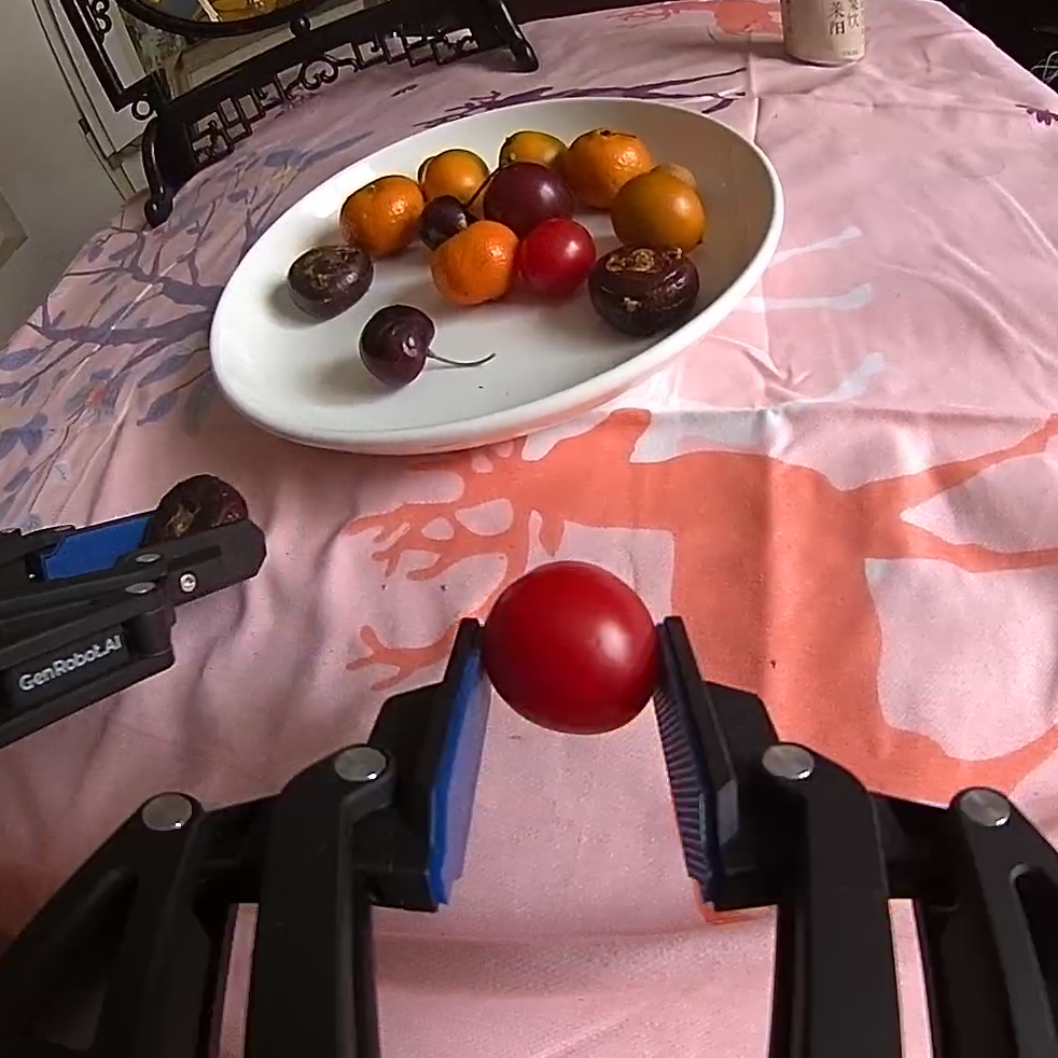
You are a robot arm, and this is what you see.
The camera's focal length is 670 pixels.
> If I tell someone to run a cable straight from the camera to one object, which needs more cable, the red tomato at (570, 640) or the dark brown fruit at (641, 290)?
the dark brown fruit
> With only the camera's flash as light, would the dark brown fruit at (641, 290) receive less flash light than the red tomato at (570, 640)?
yes
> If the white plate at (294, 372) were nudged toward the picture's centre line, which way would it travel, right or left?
right
